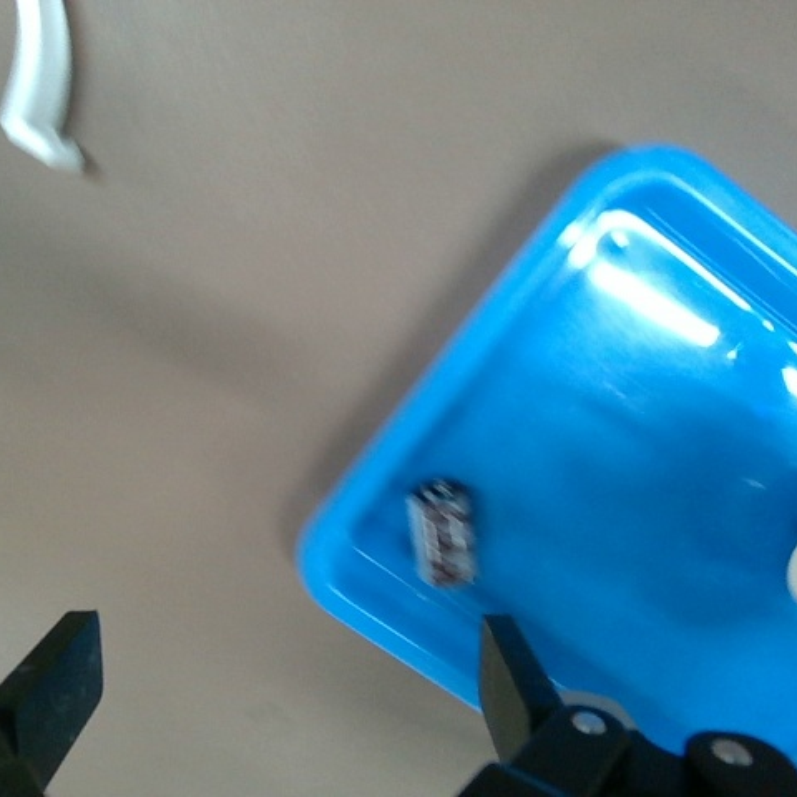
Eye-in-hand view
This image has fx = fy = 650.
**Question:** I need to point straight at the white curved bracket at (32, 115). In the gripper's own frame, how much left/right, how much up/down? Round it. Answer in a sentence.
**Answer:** Aligning the claw with the white curved bracket at (32, 115) in the tool frame takes 12 centimetres left and 18 centimetres up.

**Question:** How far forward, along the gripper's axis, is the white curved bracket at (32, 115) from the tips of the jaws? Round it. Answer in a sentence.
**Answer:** In the pointing direction, the distance still to close between the jaws and the white curved bracket at (32, 115) is 13 centimetres.

